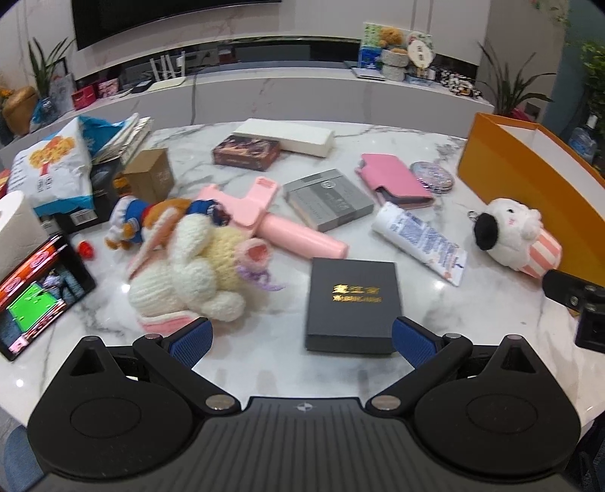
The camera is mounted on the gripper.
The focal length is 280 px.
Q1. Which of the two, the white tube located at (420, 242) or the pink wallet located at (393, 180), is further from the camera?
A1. Probably the pink wallet.

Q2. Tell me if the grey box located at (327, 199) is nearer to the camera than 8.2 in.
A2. no

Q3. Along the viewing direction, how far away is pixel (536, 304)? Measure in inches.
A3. It's 9.6 in away.

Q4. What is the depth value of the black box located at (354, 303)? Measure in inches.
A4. I'd estimate 8.2 in.

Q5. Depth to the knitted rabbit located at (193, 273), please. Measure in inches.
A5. Roughly 7.2 in.

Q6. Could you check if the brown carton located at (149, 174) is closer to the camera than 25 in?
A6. yes

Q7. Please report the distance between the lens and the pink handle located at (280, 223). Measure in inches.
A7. Roughly 10.9 in from the viewpoint.

